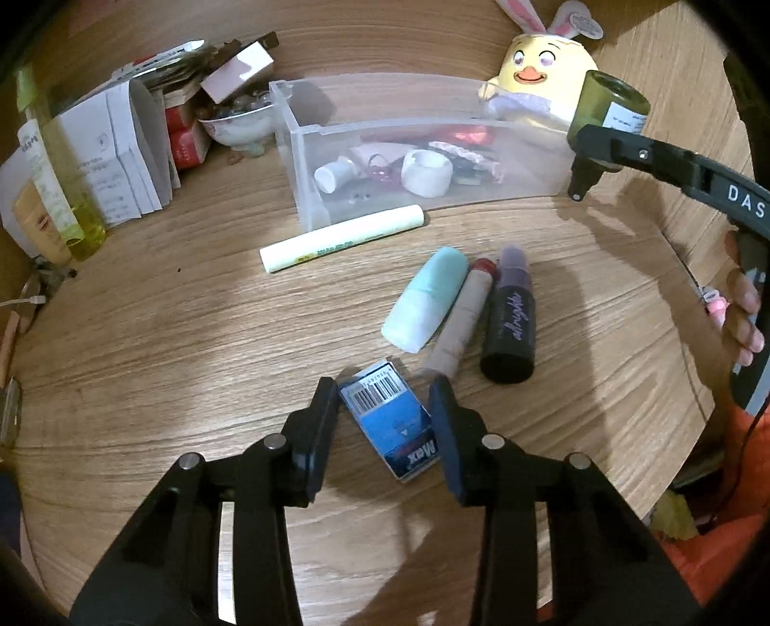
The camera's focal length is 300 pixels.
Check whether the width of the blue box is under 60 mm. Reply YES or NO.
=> YES
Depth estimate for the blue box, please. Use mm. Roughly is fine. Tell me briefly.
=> The blue box sits about 114 mm away.
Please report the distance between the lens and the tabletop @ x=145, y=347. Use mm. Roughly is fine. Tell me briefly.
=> Maybe 133 mm.
